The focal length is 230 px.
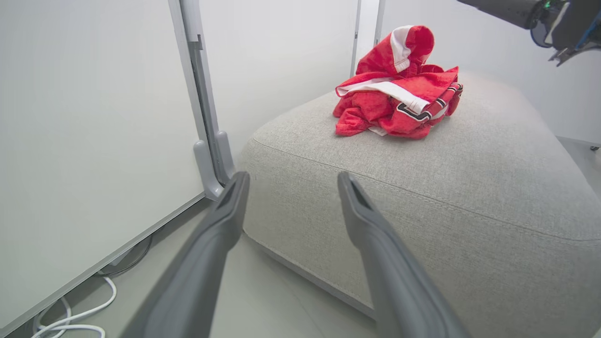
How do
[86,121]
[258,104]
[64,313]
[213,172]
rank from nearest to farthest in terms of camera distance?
[86,121], [64,313], [213,172], [258,104]

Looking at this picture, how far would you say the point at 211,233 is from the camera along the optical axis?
7.4cm

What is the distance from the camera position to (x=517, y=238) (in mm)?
232

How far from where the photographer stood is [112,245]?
50.7 centimetres

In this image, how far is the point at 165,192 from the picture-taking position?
0.594 meters

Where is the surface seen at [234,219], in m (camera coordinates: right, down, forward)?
(-0.024, 0.021, 0.084)

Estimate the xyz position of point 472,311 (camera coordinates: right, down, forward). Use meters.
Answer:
(0.205, 0.181, 0.264)

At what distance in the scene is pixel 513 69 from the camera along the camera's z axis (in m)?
0.974

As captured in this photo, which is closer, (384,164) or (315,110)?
(384,164)

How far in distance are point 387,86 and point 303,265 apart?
1.129 feet

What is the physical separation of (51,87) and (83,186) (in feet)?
0.621

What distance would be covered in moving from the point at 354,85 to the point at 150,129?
1.498 ft

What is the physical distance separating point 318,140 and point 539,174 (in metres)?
0.293

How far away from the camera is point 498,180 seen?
0.270m

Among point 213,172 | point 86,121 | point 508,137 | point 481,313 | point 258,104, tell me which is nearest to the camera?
point 481,313

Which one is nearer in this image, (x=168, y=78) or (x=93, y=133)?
(x=93, y=133)

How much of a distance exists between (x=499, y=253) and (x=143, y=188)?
66.3 cm

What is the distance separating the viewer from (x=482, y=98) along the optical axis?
0.510m

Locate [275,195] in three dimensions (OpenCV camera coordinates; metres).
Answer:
(-0.043, 0.058, 0.392)

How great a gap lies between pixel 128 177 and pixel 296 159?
0.404 m

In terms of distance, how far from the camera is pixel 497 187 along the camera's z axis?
0.864 ft

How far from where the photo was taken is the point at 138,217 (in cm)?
54.6

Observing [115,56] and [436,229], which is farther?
[115,56]
